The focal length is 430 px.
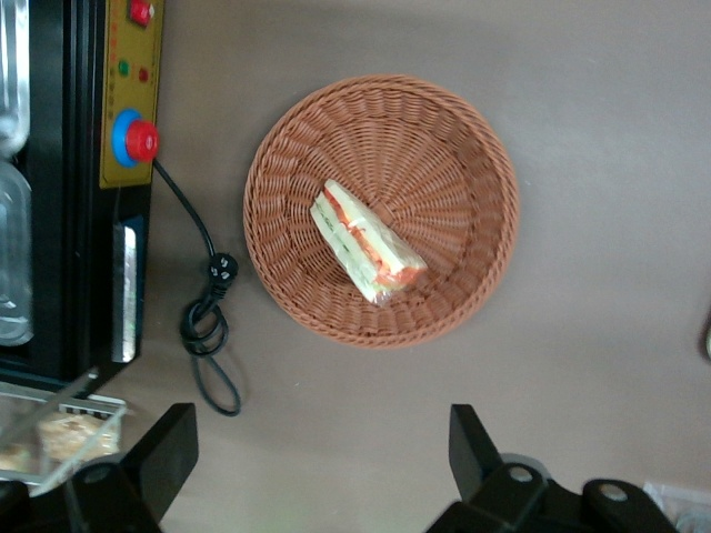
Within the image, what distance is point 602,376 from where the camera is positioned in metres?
0.552

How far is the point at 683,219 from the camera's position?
497 millimetres

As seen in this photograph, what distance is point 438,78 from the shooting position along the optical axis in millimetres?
473

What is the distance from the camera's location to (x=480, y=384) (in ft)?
1.847

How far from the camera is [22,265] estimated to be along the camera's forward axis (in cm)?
43.0

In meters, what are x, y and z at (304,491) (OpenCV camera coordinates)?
(-0.077, 0.317, 0.619)

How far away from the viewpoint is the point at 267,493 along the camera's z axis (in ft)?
2.047

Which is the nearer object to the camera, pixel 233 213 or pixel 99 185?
pixel 99 185

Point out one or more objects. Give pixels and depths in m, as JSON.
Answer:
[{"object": "plug", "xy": [223, 269], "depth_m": 0.513}, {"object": "red button", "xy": [133, 142], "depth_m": 0.426}, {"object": "basket", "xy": [467, 146], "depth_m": 0.454}]

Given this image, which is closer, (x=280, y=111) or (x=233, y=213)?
(x=280, y=111)

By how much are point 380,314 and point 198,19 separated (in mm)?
389

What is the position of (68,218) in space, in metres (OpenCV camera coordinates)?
(-0.268, -0.050, 0.396)

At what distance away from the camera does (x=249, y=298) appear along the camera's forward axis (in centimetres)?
54.9

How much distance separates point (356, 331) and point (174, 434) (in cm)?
37.6

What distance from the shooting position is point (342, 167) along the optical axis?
48.6 cm

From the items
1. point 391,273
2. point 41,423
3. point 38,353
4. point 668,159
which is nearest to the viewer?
point 391,273

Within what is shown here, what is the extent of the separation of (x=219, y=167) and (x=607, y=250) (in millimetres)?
471

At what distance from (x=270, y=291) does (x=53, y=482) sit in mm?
401
